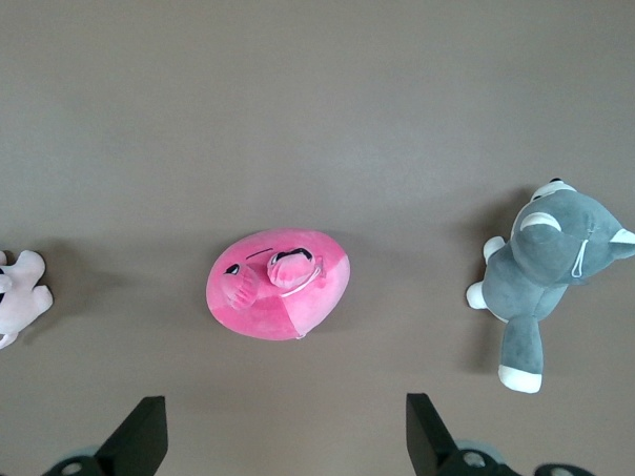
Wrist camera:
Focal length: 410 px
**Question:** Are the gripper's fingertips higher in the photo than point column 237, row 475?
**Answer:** Yes.

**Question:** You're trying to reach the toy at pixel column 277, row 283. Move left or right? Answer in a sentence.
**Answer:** Measured against the claw, the toy at pixel column 277, row 283 lies left.

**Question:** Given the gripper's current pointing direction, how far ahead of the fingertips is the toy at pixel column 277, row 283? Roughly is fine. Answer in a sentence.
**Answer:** Looking down the gripper's axis, the fingertips are behind the toy at pixel column 277, row 283 by 11 in.

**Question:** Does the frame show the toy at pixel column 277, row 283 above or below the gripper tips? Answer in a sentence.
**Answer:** In the frame, the toy at pixel column 277, row 283 is above the gripper tips.

